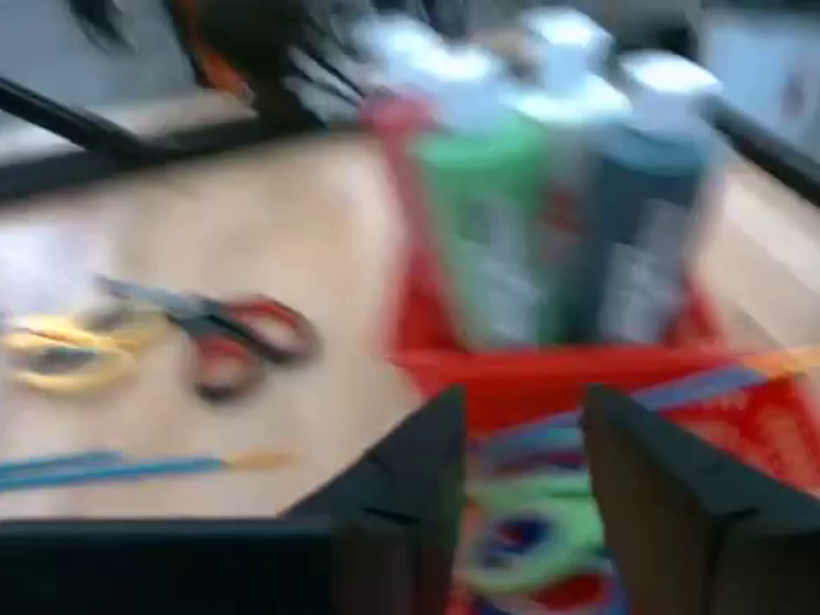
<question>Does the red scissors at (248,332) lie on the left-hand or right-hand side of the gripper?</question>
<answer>I'm going with left.</answer>
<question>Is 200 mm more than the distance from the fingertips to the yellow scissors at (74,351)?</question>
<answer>No.</answer>
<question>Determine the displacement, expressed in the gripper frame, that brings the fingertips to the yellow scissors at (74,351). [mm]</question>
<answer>The gripper should go 251 mm left, 84 mm down and 205 mm forward.</answer>
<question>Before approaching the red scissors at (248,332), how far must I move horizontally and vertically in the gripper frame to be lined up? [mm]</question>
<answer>To center the red scissors at (248,332) on the tool axis, the gripper moves 142 mm left and 71 mm down.</answer>
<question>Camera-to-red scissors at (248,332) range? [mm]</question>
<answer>It's 326 mm away.</answer>
